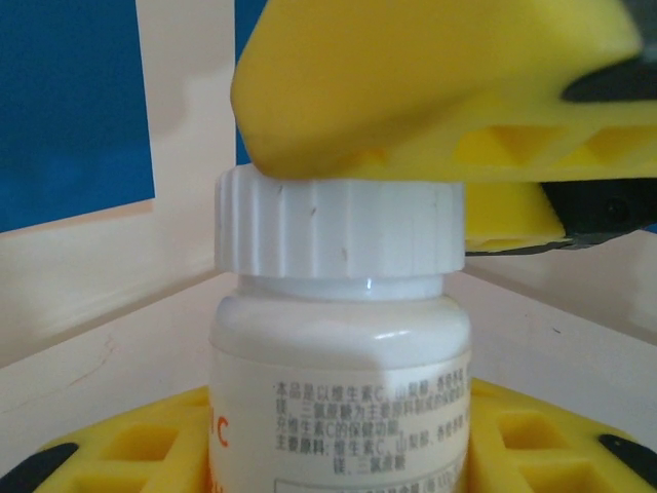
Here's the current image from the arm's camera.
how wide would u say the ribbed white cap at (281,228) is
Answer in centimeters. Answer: 1.3 cm.
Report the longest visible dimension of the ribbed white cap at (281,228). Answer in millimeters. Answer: 39 mm.
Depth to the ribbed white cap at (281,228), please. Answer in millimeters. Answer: 56 mm.
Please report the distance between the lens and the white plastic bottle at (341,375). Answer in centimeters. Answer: 5.2 cm.
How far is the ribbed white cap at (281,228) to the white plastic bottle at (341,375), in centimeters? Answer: 2.1 cm.
